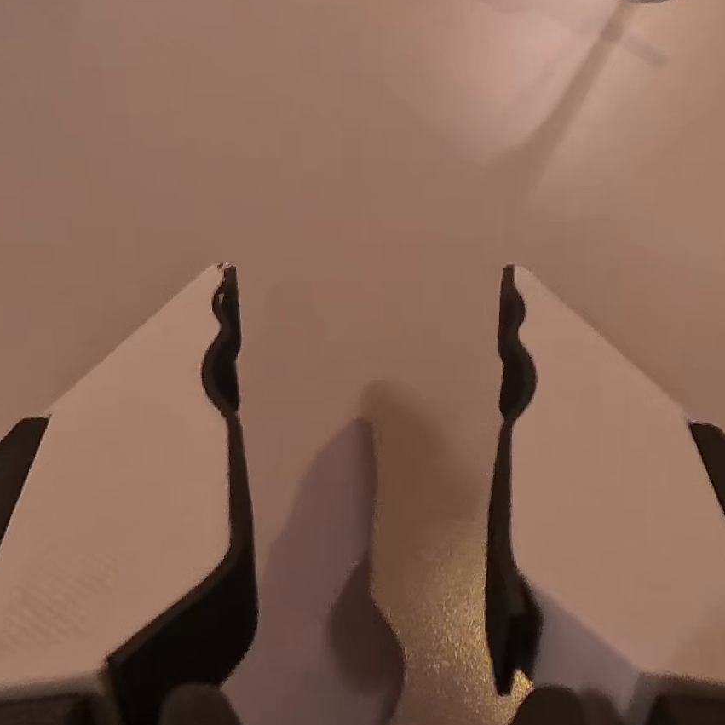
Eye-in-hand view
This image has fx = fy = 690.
How far does the camera sit from the grey mat at (173, 93)? A rough figure will do.
=> ~259 mm
Quick one: the spot at (283, 1) or the spot at (658, 570), which is farther out from the camera?
=> The spot at (283, 1)
In this picture, how far from the camera is the spot at (94, 296)? A rough figure will do.
=> ~211 mm
Tell me how far into the scene the spot at (658, 314) sits, measured from the camera. A rough figure will do.
=> ~234 mm
For this image, determine the depth of the spot at (506, 390). A rough figure will do.
=> ~115 mm
